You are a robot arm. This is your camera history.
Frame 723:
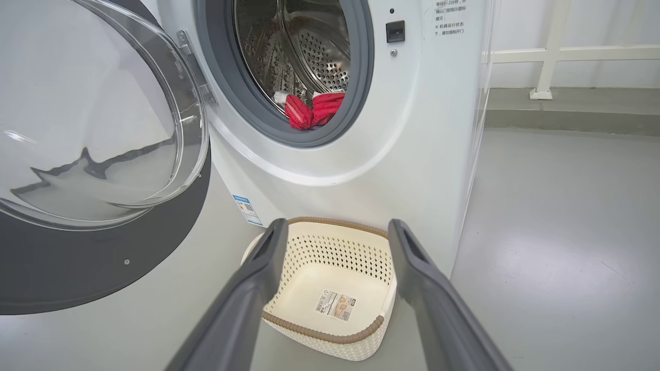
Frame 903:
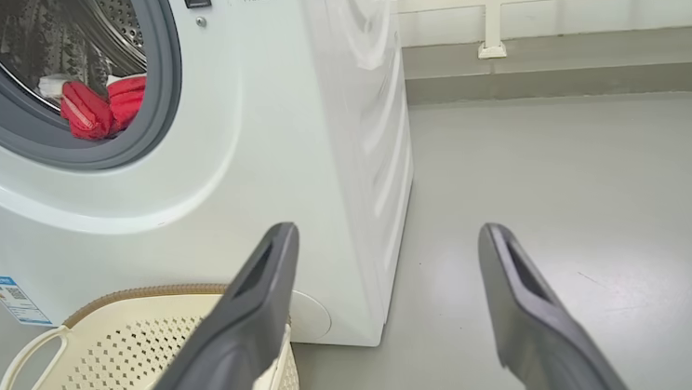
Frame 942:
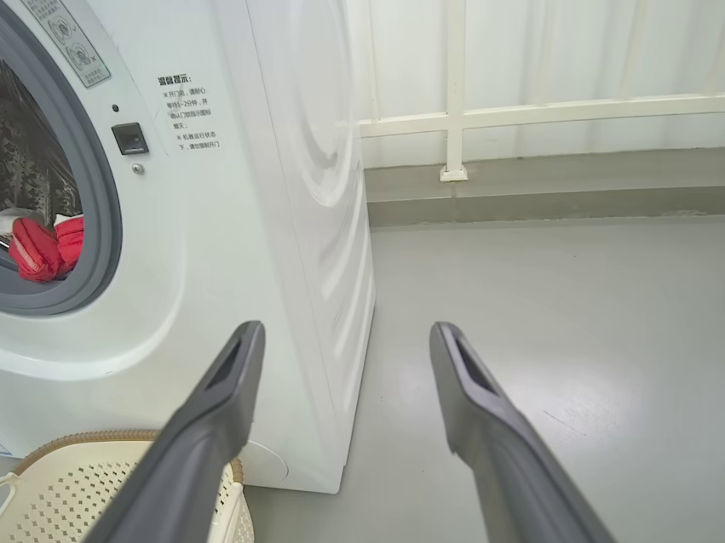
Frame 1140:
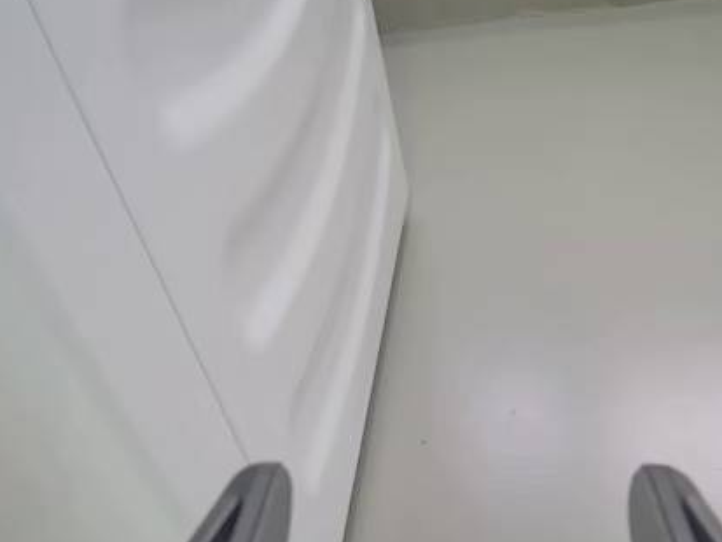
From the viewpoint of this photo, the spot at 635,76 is 30 inches away.
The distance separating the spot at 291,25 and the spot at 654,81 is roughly 17 inches.
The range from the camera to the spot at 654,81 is 29 inches.
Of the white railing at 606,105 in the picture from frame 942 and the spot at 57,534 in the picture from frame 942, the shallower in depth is the spot at 57,534 in the picture from frame 942.
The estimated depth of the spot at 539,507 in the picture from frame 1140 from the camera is 17 inches.
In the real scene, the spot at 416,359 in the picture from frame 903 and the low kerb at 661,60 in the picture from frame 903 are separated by 35 inches, point to point.
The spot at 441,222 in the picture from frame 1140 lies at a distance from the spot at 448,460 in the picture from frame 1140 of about 9 inches.
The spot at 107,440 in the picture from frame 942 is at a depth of 18 inches.
